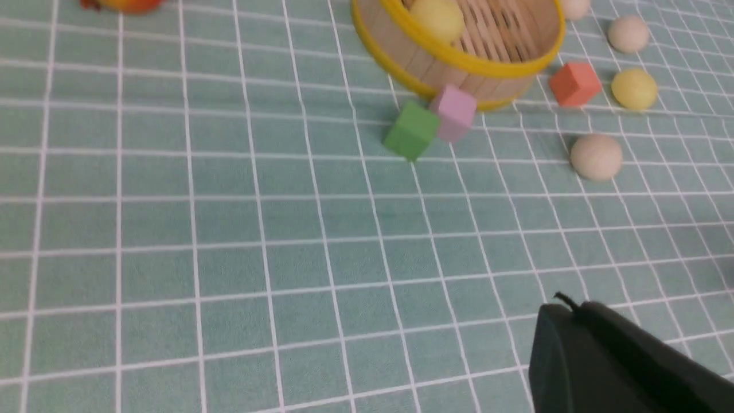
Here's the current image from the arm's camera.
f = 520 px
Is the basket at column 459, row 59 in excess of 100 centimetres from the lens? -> no
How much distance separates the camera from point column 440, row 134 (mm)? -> about 483 millimetres
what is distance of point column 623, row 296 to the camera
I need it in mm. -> about 479 millimetres
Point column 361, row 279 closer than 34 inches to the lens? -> yes
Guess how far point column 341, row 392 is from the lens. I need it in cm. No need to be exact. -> about 35 centimetres
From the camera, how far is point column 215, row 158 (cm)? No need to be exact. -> about 40 centimetres
